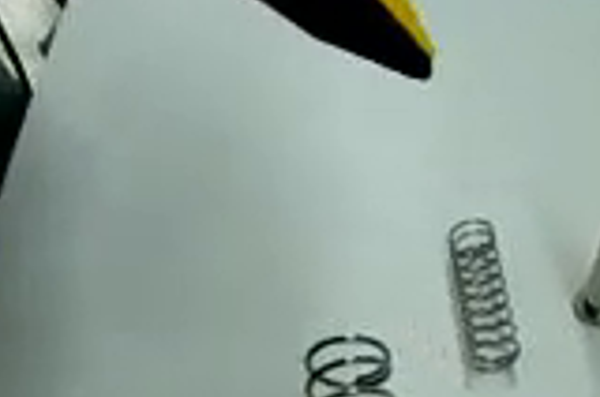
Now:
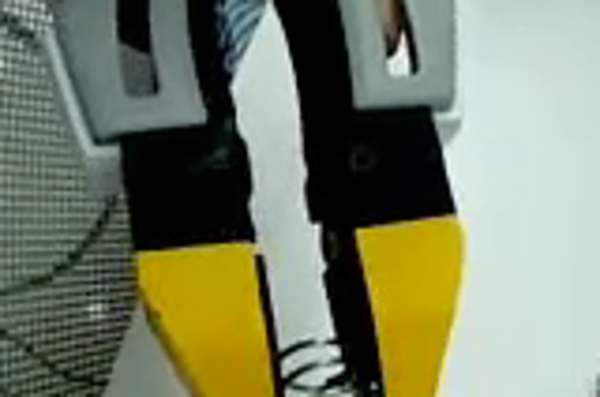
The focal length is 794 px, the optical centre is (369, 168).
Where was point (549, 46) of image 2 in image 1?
out of view
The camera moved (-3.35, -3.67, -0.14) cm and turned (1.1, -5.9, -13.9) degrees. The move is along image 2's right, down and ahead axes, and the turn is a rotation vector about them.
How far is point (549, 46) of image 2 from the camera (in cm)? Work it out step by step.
Match in image 1: out of view, so can't triangulate
Depth by eye ≈ 44.9 cm
